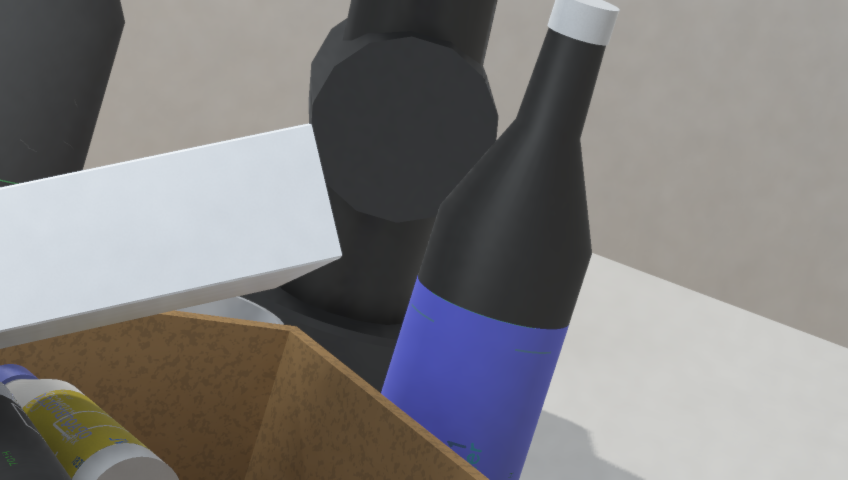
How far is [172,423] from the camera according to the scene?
5.206 feet

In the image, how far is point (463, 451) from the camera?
1627 millimetres

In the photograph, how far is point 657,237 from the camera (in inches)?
183.62

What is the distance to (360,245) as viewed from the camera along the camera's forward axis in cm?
198.6

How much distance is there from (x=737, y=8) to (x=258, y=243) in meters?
3.298

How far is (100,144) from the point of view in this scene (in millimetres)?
4267

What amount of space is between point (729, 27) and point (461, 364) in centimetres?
302.5

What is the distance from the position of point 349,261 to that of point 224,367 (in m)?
0.403

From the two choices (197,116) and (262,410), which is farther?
(197,116)

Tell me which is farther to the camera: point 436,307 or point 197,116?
point 197,116

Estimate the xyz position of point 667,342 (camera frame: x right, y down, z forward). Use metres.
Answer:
(0.164, 0.069, 2.325)

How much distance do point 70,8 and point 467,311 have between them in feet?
0.768

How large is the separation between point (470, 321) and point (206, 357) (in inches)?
4.98

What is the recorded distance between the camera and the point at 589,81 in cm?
161.4

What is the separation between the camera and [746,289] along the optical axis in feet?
15.601

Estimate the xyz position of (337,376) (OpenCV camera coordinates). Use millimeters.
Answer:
(-39, 62, 1562)

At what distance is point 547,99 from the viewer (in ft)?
5.289

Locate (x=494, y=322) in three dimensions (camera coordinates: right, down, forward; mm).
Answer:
(33, 39, 1613)

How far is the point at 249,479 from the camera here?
1614 mm

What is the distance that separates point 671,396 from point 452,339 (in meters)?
0.591
